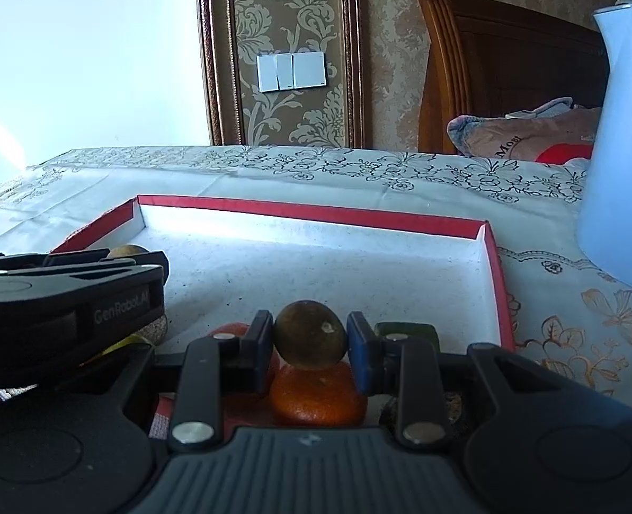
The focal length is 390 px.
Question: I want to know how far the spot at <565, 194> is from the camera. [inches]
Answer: 15.9 in from the camera.

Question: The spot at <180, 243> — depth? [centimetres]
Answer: It's about 33.7 cm away.

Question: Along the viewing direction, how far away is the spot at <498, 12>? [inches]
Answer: Depth: 41.6 in.

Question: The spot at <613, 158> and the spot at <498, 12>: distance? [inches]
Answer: About 46.1 in apart.

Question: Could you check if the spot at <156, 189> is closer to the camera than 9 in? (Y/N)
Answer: N.

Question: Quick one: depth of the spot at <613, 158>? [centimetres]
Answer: I'd estimate 24.7 cm.

